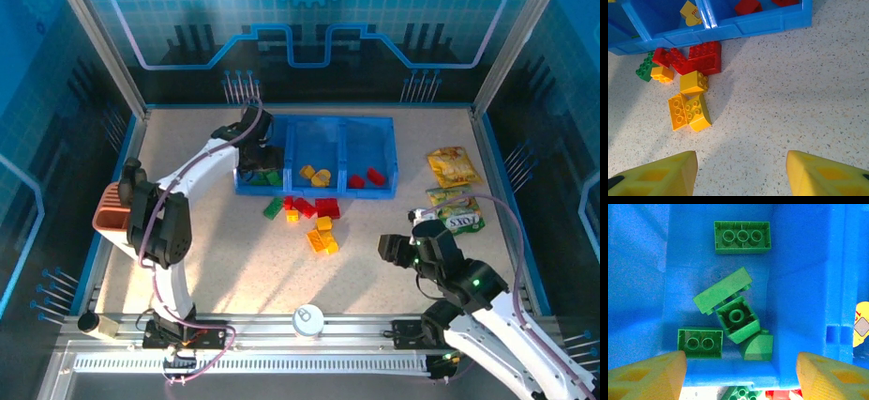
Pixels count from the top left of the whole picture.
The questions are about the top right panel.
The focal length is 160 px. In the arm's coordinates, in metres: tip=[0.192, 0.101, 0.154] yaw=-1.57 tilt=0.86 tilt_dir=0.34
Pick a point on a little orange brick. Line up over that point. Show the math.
Little orange brick: pixel (661, 74)
Going straight down, the gripper lands at: (779, 156)
Offset right in the image ≈ -0.213 m
Offset up in the image ≈ 0.156 m
Image right, in the arm's axes = (cos(yaw), sin(yaw)) = (cos(-1.57), sin(-1.57)) = (0.001, -1.000)
Image up, in the arm's axes = (-sin(yaw), cos(yaw)) = (1.000, 0.001)
Move = offset right × image right + offset up × image up = -0.213 × (0.001, -1.000) + 0.156 × (1.000, 0.001) = (0.156, 0.213) m
Target = tip + move = (0.192, 0.101) + (0.156, 0.213) = (0.348, 0.314) m
Distance to move = √(0.156² + 0.213²) = 0.264 m
Already lined up (within 0.02 m)? 0.264 ≥ 0.02, so no
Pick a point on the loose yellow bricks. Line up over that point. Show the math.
Loose yellow bricks: pixel (689, 110)
Going straight down, the gripper lands at: (779, 156)
Offset right in the image ≈ -0.144 m
Offset up in the image ≈ 0.077 m
Image right, in the arm's axes = (cos(yaw), sin(yaw)) = (cos(-1.57), sin(-1.57)) = (0.001, -1.000)
Image up, in the arm's axes = (-sin(yaw), cos(yaw)) = (1.000, 0.001)
Move = offset right × image right + offset up × image up = -0.144 × (0.001, -1.000) + 0.077 × (1.000, 0.001) = (0.077, 0.144) m
Target = tip + move = (0.192, 0.101) + (0.077, 0.144) = (0.269, 0.245) m
Distance to move = √(0.077² + 0.144²) = 0.163 m
Already lined up (within 0.02 m)? 0.163 ≥ 0.02, so no
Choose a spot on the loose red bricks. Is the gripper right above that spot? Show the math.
Loose red bricks: pixel (700, 57)
Going straight down, the gripper lands at: (779, 156)
Offset right in the image ≈ -0.128 m
Offset up in the image ≈ 0.178 m
Image right, in the arm's axes = (cos(yaw), sin(yaw)) = (cos(-1.57), sin(-1.57)) = (0.001, -1.000)
Image up, in the arm's axes = (-sin(yaw), cos(yaw)) = (1.000, 0.001)
Move = offset right × image right + offset up × image up = -0.128 × (0.001, -1.000) + 0.178 × (1.000, 0.001) = (0.178, 0.128) m
Target = tip + move = (0.192, 0.101) + (0.178, 0.128) = (0.370, 0.229) m
Distance to move = √(0.178² + 0.128²) = 0.219 m
Lined up (within 0.02 m)? 0.219 ≥ 0.02, so no
